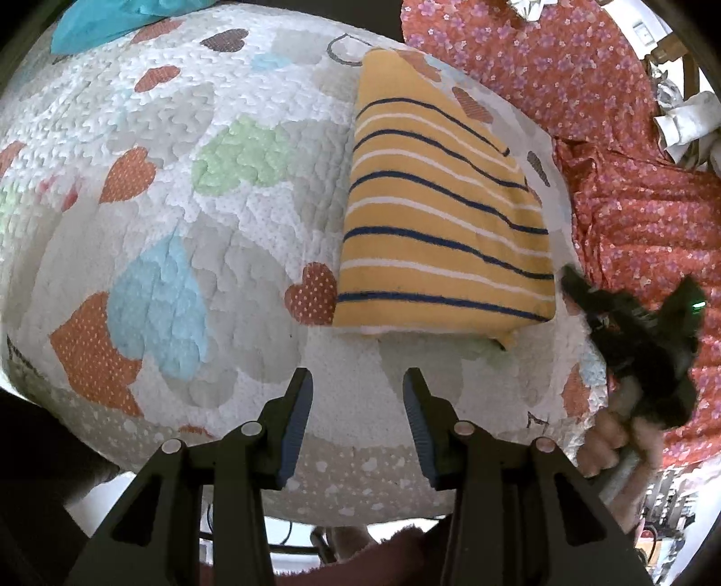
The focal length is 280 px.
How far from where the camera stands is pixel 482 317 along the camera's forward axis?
0.616ft

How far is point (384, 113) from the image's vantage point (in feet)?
0.612

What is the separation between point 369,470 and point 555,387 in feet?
0.892

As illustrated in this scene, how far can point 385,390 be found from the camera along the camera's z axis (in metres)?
0.200

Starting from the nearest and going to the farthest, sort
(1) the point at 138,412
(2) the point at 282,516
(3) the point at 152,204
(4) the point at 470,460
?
(4) the point at 470,460 < (1) the point at 138,412 < (3) the point at 152,204 < (2) the point at 282,516

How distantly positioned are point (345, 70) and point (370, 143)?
198 mm

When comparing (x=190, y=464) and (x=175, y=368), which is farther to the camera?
(x=175, y=368)

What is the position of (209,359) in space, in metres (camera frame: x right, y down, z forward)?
(-0.096, 0.036, 0.159)

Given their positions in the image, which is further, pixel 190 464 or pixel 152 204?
pixel 152 204

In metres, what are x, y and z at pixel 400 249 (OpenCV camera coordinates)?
(0.026, -0.034, 0.169)

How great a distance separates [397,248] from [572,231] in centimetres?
46.9

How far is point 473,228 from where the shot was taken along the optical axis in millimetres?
199

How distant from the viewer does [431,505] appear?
0.211 metres

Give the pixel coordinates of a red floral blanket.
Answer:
(631, 135)

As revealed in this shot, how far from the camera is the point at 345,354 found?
0.636 ft

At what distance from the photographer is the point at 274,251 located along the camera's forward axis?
188mm

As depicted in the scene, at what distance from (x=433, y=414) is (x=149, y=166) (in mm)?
264

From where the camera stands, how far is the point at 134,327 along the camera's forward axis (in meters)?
0.143
